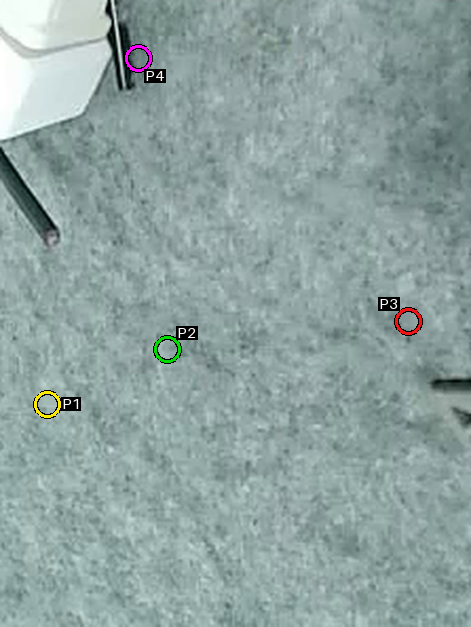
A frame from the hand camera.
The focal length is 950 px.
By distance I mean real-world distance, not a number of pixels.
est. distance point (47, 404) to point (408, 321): 8.7cm.
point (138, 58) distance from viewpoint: 17.7cm.
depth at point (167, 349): 19.6cm.
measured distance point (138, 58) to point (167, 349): 5.8cm.
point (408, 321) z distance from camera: 17.1cm.
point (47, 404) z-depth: 21.5cm.
